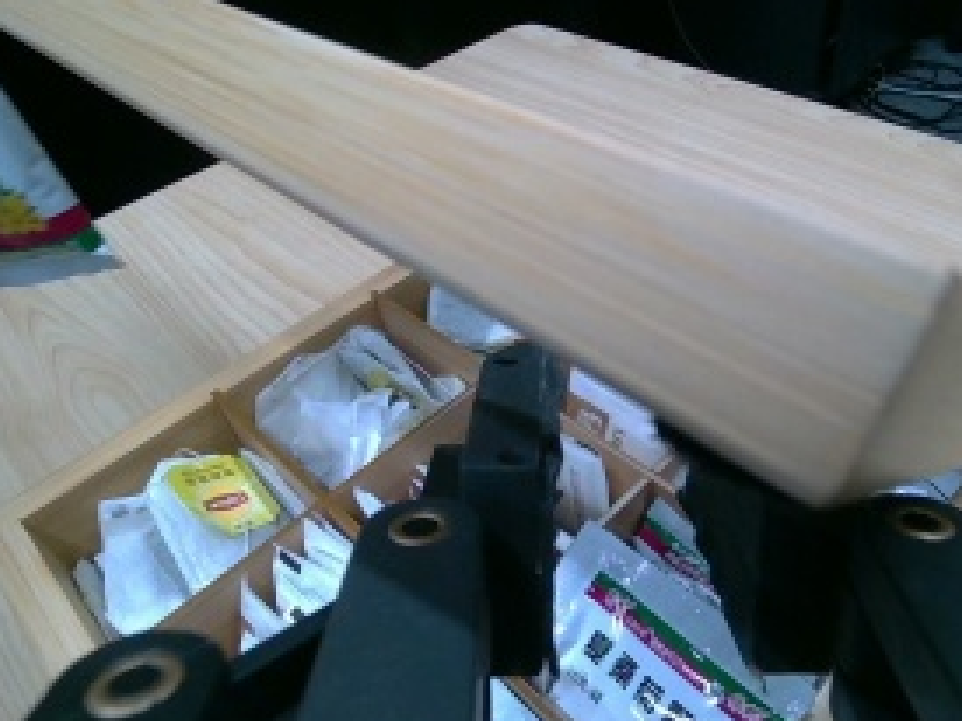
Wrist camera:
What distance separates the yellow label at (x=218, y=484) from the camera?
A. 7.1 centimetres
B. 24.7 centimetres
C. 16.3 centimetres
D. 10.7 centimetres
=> B. 24.7 centimetres
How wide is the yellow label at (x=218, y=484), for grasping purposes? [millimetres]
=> 21 millimetres.
